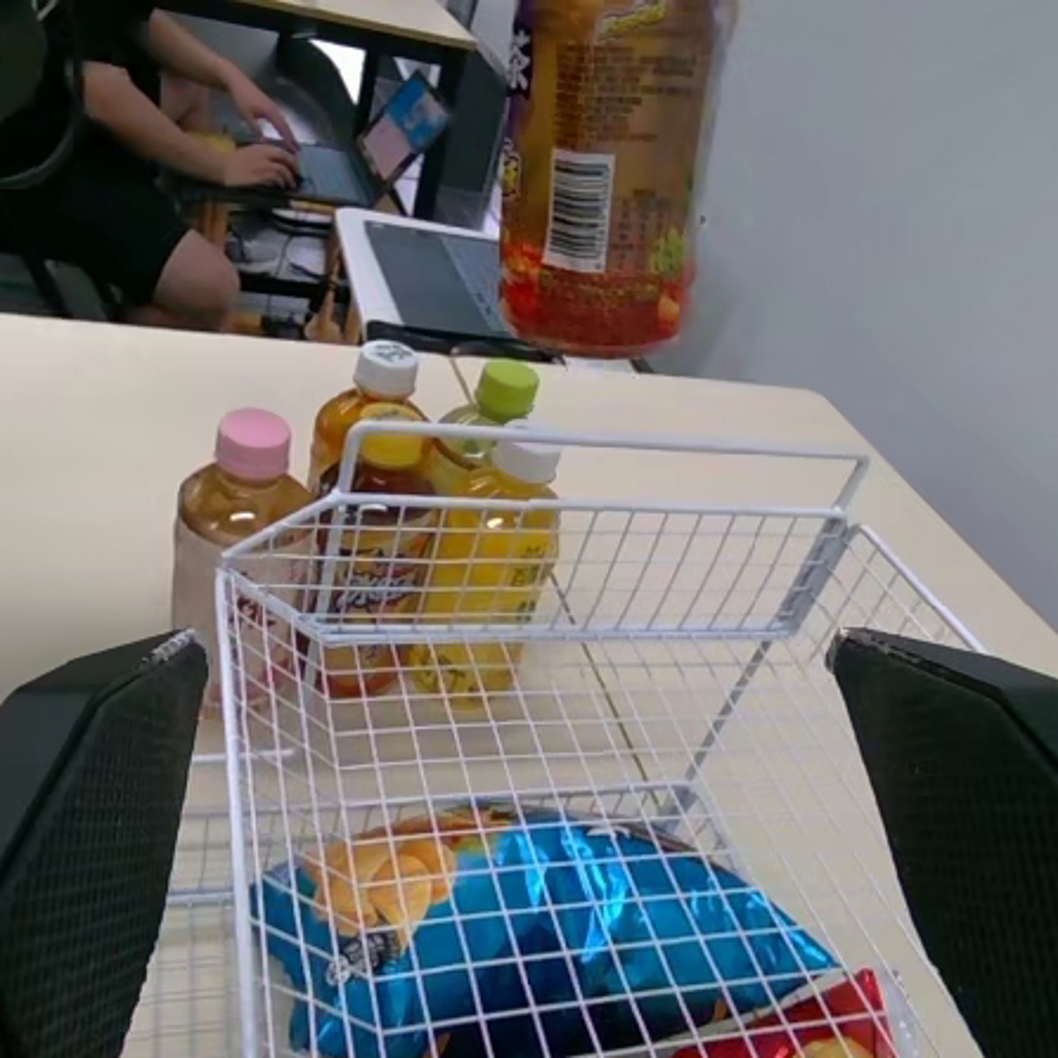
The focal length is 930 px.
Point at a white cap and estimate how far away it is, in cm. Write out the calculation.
Position in the image: (386, 365)
Edge pixels: (356, 369), (417, 369)
Apparent span = 417 - 356 = 61 px
True span: about 3.2 cm
Depth = focal length * true span / apparent span = 930 * 3.2 / 61 = 48.8 cm
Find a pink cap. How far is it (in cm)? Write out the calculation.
Position in the image: (254, 439)
Edge pixels: (216, 444), (289, 444)
Apparent span = 289 - 216 = 73 px
True span: about 3.1 cm
Depth = focal length * true span / apparent span = 930 * 3.1 / 73 = 39.5 cm
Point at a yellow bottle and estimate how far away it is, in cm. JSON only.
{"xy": [495, 555], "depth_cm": 43.4}
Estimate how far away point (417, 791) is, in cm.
45.2
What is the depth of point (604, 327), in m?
0.240
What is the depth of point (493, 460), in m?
0.444
